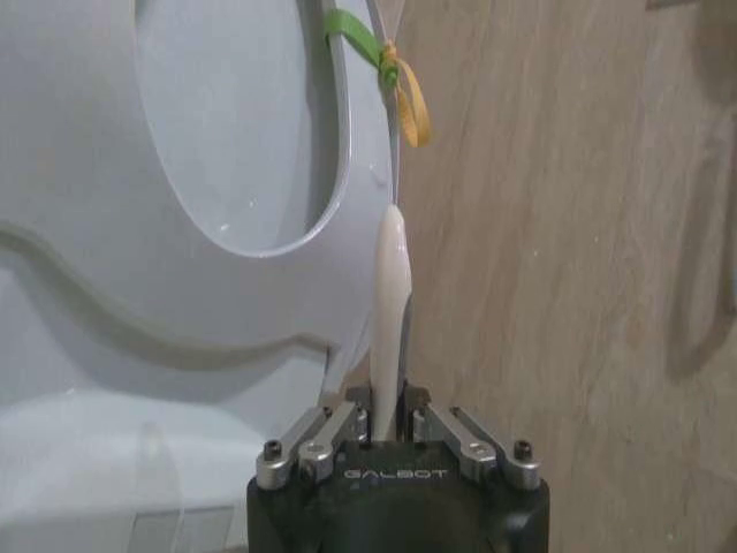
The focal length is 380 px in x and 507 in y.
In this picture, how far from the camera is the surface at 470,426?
14.9 cm
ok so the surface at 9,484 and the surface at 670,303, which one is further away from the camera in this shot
The surface at 670,303
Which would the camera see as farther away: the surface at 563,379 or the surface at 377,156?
The surface at 563,379
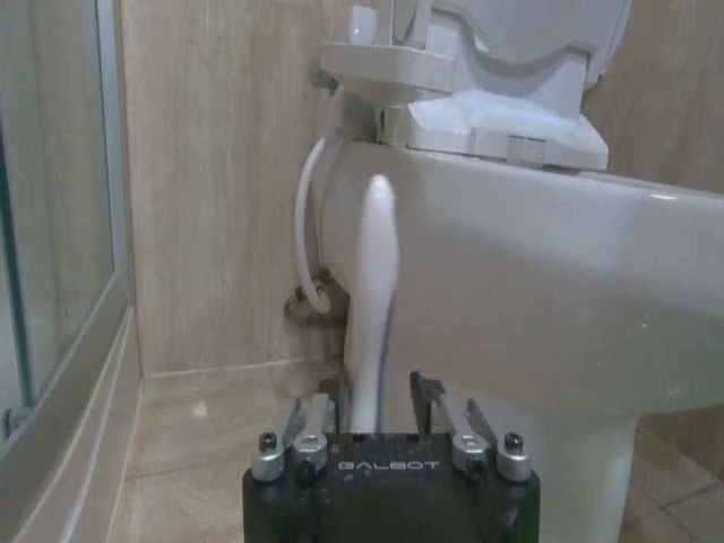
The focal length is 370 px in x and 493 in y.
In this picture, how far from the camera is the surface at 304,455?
12.5 cm
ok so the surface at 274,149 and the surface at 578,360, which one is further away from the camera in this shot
The surface at 274,149
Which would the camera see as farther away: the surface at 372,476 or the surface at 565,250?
The surface at 565,250
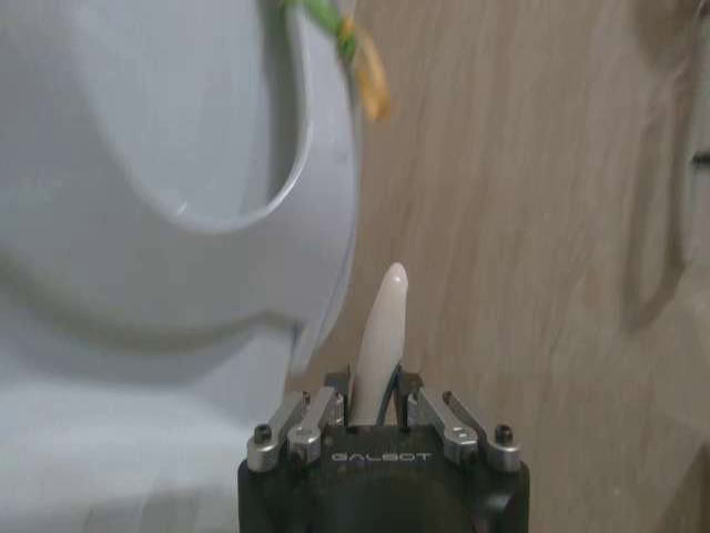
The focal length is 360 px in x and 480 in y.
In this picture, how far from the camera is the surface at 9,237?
19.4 cm
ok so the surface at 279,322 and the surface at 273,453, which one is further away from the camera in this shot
The surface at 279,322
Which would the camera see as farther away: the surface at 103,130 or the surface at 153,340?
The surface at 153,340
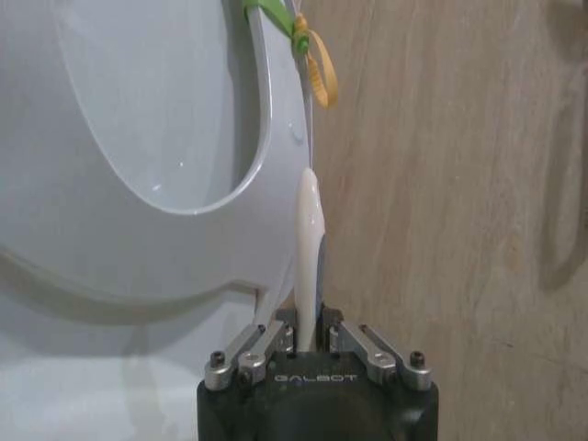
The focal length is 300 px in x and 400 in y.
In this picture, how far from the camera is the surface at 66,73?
17.8 cm
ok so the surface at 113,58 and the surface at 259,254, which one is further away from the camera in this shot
The surface at 259,254
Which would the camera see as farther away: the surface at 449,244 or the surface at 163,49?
The surface at 449,244
